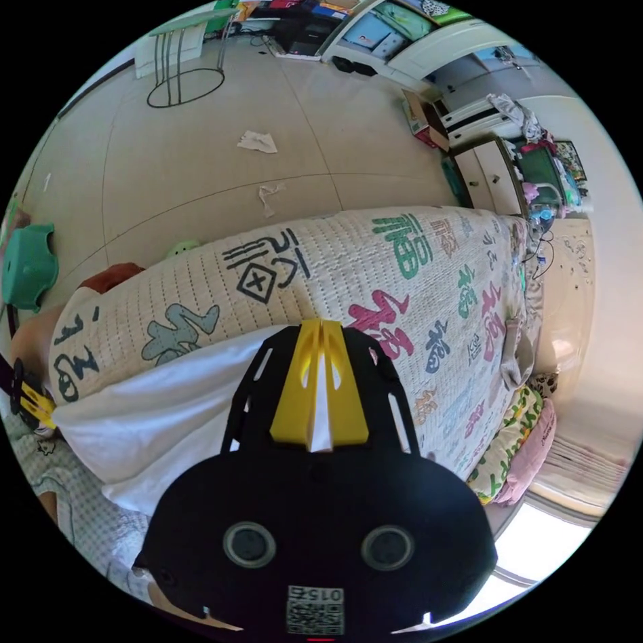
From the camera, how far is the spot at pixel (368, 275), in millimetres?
201 mm
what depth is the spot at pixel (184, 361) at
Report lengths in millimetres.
126 mm
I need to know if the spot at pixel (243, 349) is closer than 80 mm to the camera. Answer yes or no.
No
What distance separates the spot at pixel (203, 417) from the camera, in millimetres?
136 mm
